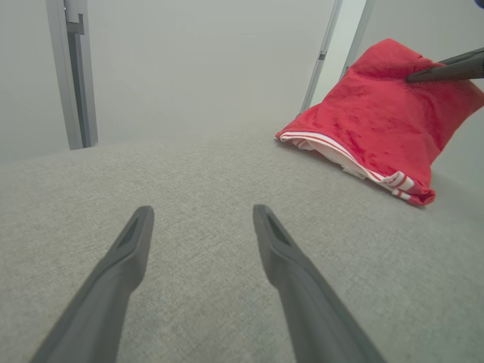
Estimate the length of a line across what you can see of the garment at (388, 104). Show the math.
Actual size ≈ 17.1 cm
Edges: (351, 173), (417, 52)
Size in pixels = √((417 - 351)² + (173 - 52)²) = 138 px
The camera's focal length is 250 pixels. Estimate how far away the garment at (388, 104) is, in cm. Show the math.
Depth = focal length · actual size / size in pixels = 250 · 17.1 / 138 = 31.0 cm
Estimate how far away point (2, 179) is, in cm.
22.9
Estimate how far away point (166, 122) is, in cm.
71.5
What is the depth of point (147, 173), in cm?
26.2
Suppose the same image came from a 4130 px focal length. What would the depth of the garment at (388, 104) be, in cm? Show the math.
Depth = focal length · actual size / size in pixels = 4130 · 17.1 / 138 = 511.8 cm
